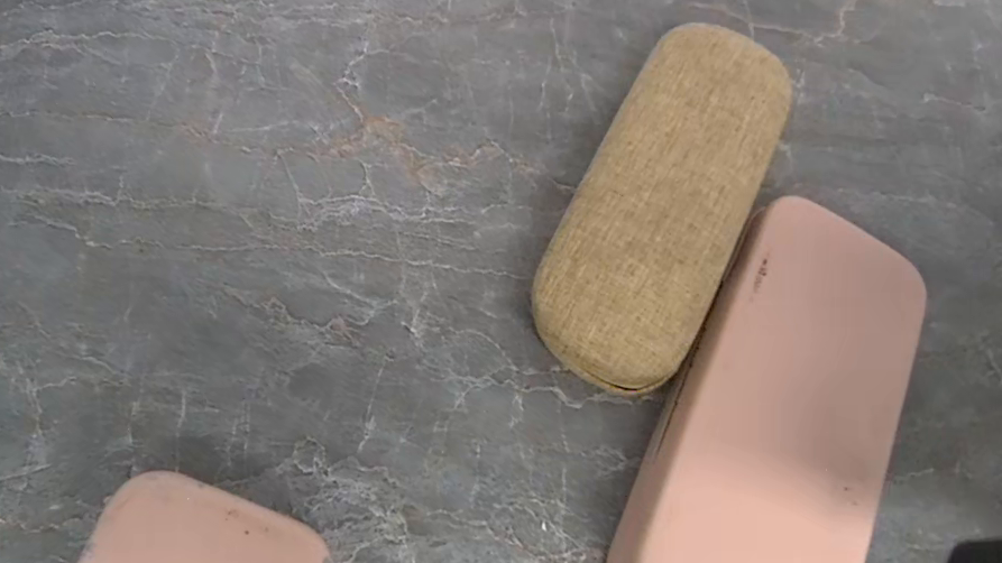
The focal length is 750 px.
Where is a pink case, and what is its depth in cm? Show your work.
Pixel: (737, 553)
Edges: (667, 404), (883, 481)
Span in the image = sqrt((883 - 667)**2 + (481 - 404)**2) = 229 px
Actual span ~ 7.5 cm
Depth = focal length * actual span / span in the image = 750 * 7.5 / 229 = 24.6 cm
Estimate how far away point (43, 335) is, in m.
0.252
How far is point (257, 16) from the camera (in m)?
0.311
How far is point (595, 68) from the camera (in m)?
0.333
